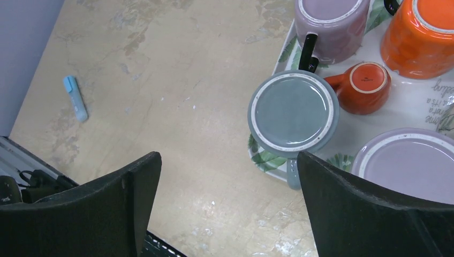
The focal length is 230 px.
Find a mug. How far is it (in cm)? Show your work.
Position in the image: (330, 20)
Edges: (296, 32), (363, 32)
Apparent span = 363 - 296 = 67 px
Actual span: about 8.2 cm
Depth = focal length * actual span / apparent span = 230 * 8.2 / 67 = 28.1 cm
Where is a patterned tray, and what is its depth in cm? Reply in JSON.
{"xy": [413, 109], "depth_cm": 29.0}
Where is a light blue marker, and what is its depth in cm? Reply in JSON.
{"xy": [70, 82], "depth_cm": 51.2}
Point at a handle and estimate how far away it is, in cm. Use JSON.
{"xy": [308, 60], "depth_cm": 29.0}
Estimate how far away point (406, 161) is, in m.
0.21
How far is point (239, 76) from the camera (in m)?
0.39
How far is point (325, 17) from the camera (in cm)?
26.1
